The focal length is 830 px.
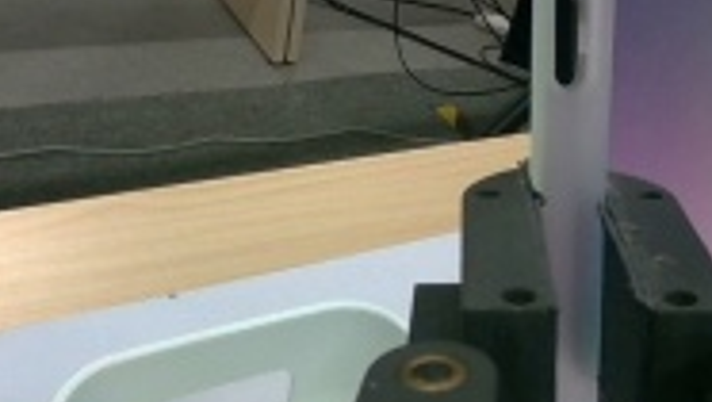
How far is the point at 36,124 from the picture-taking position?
1.62 meters

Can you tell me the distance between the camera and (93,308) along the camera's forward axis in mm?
395

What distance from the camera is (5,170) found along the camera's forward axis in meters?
1.51

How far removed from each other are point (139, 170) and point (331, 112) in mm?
428

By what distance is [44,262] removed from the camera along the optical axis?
0.42 meters

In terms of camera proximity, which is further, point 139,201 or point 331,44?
point 331,44

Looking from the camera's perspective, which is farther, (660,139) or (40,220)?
(40,220)

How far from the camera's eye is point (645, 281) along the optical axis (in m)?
0.08

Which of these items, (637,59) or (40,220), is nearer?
(637,59)

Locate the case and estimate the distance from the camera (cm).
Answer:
[698, 13], 15.5 cm

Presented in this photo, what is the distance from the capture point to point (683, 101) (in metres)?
0.16

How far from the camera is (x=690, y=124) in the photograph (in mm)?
160

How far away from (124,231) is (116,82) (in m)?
1.41

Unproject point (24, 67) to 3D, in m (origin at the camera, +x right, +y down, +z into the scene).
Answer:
(-0.643, -0.267, 1.766)

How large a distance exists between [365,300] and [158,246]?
112 mm

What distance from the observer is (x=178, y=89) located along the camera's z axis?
1782 mm

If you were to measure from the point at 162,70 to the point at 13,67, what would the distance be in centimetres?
27.6

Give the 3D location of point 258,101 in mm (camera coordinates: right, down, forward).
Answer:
(-195, -209, 1794)
